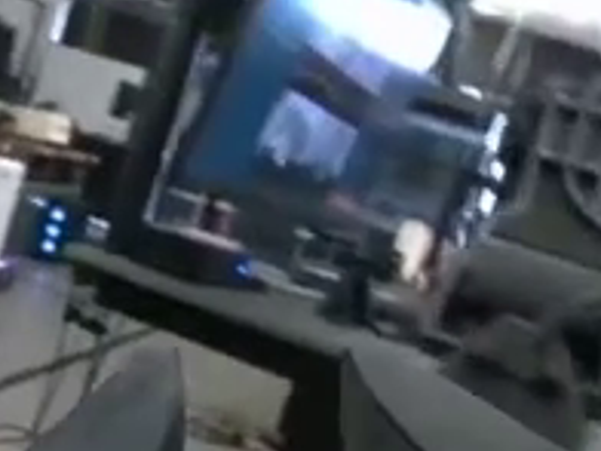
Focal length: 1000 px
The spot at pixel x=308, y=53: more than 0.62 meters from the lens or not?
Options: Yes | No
Yes
